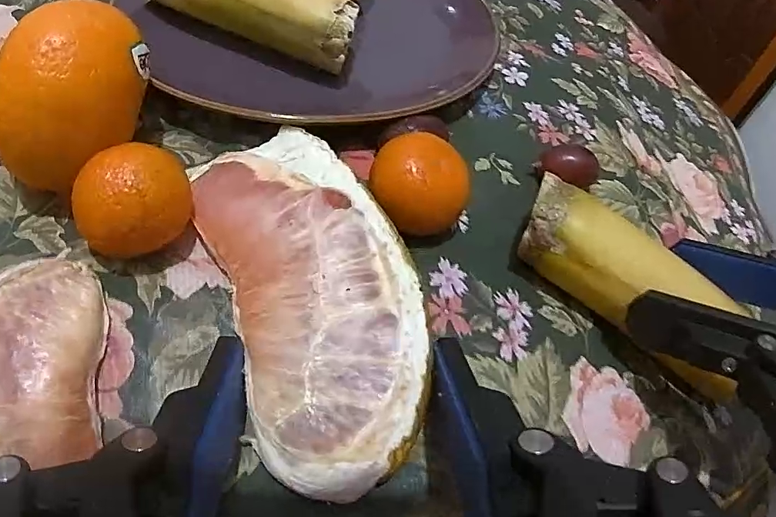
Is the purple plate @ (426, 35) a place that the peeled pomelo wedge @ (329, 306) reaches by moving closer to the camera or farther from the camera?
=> farther
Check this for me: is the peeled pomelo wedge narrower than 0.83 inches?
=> no
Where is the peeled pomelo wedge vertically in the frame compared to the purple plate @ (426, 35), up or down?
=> down
